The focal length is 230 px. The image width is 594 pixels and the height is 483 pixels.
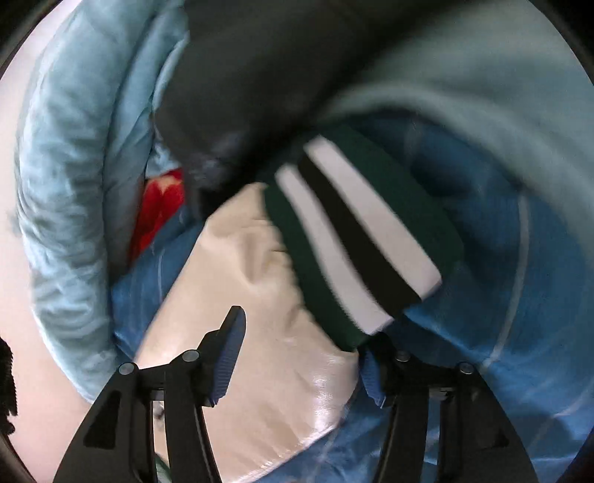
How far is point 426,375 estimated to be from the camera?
61mm

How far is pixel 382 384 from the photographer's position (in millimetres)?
64

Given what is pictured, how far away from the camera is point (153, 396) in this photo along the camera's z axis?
59mm

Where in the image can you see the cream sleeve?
(256, 334)

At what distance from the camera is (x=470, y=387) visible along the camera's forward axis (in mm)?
49

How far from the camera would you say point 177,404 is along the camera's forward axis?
50 millimetres

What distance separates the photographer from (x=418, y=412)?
0.153 ft

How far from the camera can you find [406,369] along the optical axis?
0.067 metres

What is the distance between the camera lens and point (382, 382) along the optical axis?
0.211ft

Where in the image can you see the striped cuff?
[356, 242]
